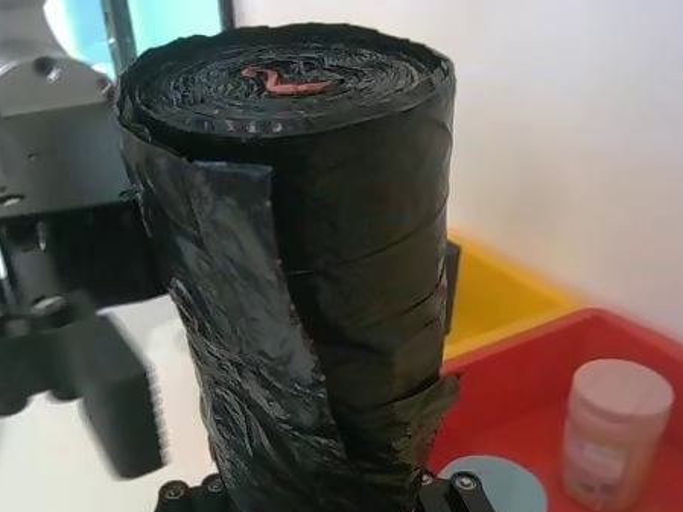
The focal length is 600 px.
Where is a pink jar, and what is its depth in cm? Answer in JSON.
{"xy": [621, 401], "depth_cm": 31.8}
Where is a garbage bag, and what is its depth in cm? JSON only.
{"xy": [286, 151], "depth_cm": 7.0}
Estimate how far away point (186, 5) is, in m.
1.091
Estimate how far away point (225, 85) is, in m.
0.084
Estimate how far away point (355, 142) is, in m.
0.071
